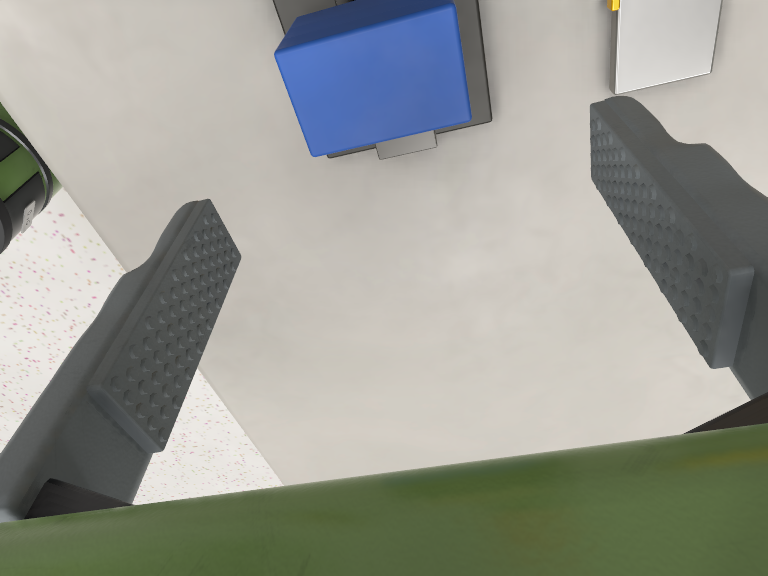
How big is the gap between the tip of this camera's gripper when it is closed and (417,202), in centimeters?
19.5

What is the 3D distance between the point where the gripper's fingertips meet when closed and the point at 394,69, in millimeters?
76

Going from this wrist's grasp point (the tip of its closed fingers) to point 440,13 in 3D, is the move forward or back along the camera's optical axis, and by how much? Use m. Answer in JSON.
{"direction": "forward", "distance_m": 0.038}

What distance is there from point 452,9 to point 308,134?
73 millimetres

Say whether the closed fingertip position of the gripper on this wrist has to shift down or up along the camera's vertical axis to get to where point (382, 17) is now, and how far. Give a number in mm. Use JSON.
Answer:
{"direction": "up", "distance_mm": 73}

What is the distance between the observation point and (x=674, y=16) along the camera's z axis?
252 mm

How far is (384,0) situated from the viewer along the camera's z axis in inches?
8.33

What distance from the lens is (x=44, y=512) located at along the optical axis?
7.7cm

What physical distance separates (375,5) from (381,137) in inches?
2.09

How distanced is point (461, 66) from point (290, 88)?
0.067 m

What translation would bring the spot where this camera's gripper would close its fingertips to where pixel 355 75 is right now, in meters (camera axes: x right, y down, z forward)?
(-0.014, -0.054, 0.053)

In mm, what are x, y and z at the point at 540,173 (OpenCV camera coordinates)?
(98, -72, 320)

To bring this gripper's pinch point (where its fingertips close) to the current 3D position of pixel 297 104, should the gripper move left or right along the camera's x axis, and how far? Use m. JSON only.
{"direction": "left", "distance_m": 0.038}

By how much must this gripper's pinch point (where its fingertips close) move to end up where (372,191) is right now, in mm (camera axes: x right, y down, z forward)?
(-11, -35, 188)

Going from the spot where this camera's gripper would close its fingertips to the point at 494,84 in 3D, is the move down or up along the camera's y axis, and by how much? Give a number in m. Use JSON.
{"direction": "up", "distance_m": 0.086}

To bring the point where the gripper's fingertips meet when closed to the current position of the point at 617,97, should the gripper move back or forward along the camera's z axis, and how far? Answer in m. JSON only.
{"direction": "back", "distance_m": 0.019}

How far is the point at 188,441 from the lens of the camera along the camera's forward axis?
1.901 m

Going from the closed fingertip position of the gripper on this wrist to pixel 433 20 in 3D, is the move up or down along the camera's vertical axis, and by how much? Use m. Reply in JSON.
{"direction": "up", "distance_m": 0.068}

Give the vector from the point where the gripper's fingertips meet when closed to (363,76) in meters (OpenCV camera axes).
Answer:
(-0.011, -0.054, 0.053)

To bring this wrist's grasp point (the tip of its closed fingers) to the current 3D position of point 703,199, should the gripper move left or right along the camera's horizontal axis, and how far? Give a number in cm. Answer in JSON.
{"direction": "right", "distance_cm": 5.1}
